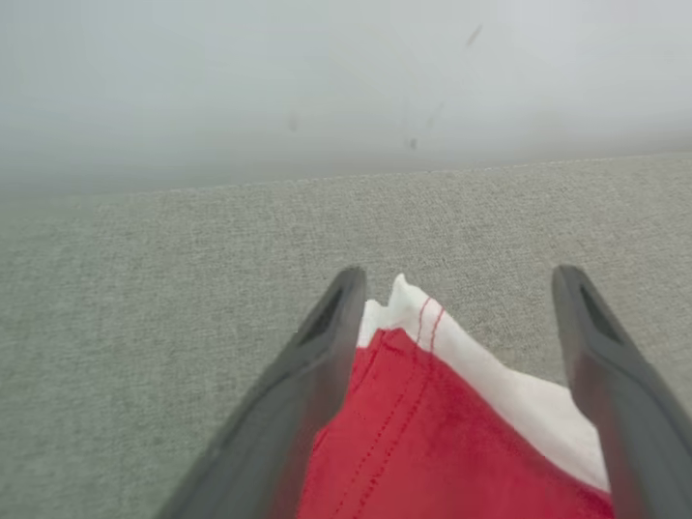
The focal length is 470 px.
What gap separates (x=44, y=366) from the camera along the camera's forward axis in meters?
0.152

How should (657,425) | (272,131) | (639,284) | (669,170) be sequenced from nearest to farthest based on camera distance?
(657,425) → (639,284) → (669,170) → (272,131)

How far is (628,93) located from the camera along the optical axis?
380mm

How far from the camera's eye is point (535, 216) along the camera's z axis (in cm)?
21.5

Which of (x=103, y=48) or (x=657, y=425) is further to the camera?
(x=103, y=48)

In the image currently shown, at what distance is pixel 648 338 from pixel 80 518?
194 millimetres

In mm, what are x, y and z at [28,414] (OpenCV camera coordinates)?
(-84, 42, 143)

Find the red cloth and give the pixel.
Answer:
(414, 479)

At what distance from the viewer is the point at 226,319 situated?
16.6cm

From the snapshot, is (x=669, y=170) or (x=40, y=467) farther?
(x=669, y=170)

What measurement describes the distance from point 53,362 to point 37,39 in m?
0.224

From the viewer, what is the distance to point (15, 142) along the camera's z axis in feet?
1.124

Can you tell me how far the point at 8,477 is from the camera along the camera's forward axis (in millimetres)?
132

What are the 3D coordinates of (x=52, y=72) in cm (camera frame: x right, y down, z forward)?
(-16.7, -10.9, 31.1)

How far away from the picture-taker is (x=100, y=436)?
140 millimetres

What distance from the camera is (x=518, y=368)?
158mm

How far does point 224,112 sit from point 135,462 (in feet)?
0.865

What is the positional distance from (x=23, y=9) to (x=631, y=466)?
344 millimetres
